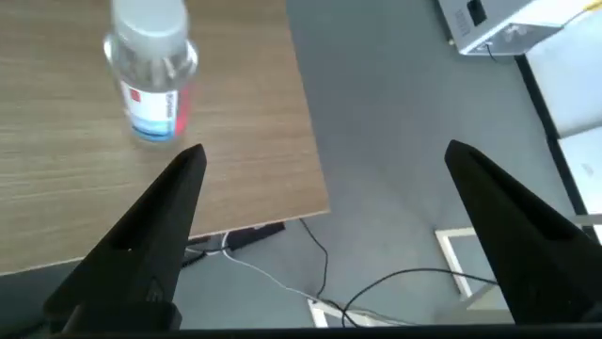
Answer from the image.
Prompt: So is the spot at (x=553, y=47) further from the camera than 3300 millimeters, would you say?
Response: no

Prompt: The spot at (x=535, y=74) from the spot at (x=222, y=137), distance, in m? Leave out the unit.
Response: 2.565

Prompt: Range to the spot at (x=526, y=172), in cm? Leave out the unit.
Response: 192.4

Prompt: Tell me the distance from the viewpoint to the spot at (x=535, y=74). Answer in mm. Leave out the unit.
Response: 2141

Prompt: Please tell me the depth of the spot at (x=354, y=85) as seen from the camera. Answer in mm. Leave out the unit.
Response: 1466

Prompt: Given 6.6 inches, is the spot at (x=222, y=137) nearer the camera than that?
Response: no

